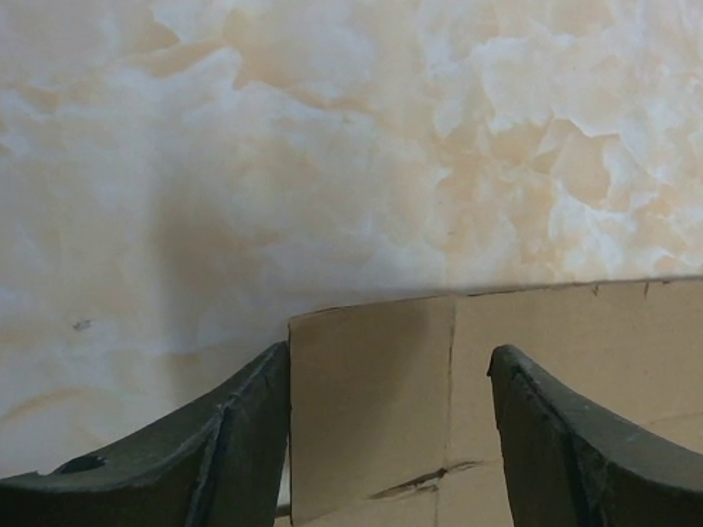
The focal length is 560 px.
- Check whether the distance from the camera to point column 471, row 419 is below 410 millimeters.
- yes
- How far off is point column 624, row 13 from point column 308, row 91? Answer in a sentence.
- The Euclidean distance from point column 308, row 91 to point column 624, row 13 measures 132 millimeters.
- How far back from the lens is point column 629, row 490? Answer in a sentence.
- Along the camera's viewing axis, point column 629, row 490 is 61 millimeters out.
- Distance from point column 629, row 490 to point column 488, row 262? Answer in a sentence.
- The distance of point column 488, row 262 from point column 629, row 490 is about 127 millimeters.
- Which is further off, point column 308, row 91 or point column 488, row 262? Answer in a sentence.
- Comparing how far point column 308, row 91 and point column 488, row 262 are from the camera, the farther is point column 488, row 262.
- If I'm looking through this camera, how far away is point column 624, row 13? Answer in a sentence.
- Point column 624, row 13 is at a depth of 205 millimeters.
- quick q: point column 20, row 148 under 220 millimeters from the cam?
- yes
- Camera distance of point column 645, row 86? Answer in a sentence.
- The range from the camera to point column 645, row 86 is 211 millimeters.
